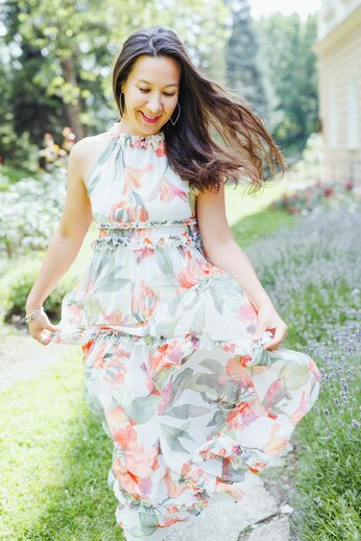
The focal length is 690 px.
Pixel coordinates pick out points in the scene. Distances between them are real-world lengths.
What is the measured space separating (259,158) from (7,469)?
1892 millimetres

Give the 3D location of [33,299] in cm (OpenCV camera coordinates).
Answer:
(-51, 10, 241)

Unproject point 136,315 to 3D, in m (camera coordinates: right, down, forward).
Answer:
(-0.14, 0.15, 2.23)

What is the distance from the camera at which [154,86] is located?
219 centimetres

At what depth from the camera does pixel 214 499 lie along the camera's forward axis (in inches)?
91.2

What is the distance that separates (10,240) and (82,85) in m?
15.6

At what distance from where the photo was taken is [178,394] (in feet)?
7.08

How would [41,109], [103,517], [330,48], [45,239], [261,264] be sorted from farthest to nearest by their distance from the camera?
[41,109], [330,48], [45,239], [261,264], [103,517]

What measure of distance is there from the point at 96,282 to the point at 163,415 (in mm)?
494

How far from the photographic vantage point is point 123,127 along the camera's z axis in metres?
2.37

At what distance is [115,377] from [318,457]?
89 centimetres

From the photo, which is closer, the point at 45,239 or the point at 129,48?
the point at 129,48

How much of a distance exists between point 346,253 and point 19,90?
64.3 feet

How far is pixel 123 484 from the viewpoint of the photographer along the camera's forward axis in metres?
2.22

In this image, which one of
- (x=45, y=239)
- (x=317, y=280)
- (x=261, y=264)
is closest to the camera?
(x=317, y=280)

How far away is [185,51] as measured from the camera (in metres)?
2.27

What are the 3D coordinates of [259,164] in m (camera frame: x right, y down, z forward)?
(0.28, -0.38, 2.48)

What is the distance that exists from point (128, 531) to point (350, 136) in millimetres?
15250

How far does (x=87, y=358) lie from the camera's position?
91.9 inches

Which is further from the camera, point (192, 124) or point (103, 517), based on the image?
point (103, 517)

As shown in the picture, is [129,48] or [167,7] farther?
[167,7]

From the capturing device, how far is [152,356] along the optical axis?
219 centimetres

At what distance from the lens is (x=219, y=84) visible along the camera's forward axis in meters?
2.42
